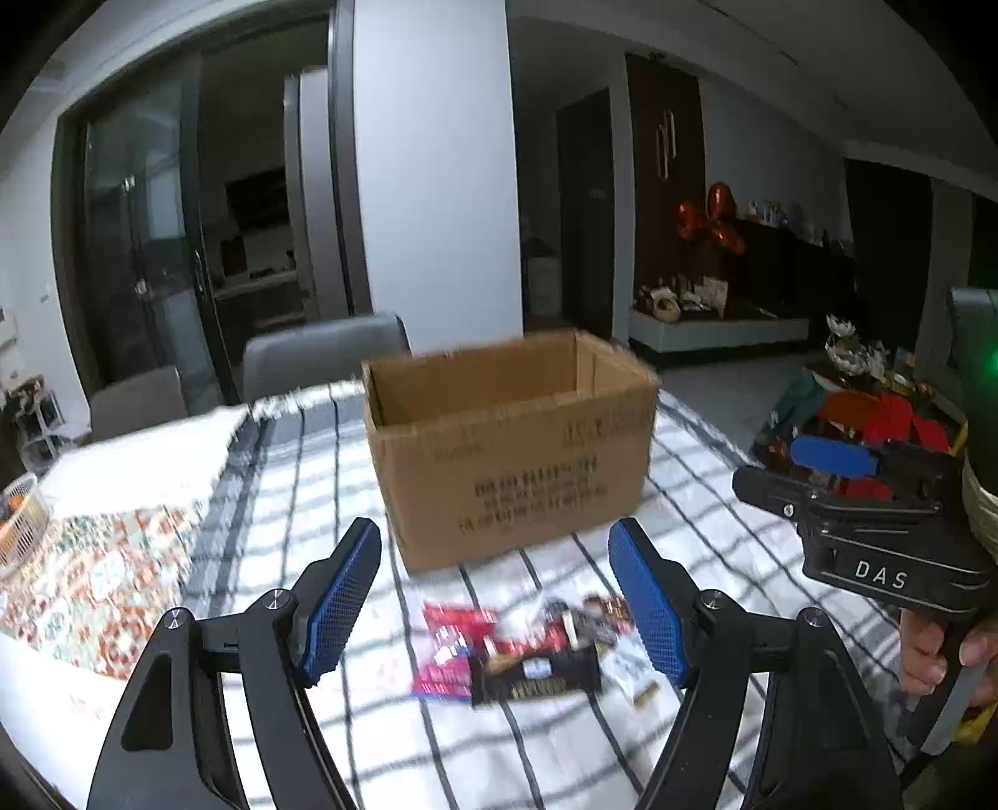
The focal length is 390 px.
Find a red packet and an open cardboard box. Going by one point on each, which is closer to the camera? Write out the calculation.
Red packet: at (446, 648), depth ≈ 23.5 cm
Open cardboard box: at (512, 436), depth ≈ 27.0 cm
Depths: 23.5 < 27.0
Answer: red packet
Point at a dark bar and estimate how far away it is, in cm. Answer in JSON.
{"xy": [536, 675], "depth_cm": 22.0}
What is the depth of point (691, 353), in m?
2.515
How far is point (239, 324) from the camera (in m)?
2.822
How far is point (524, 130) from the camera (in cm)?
284.5
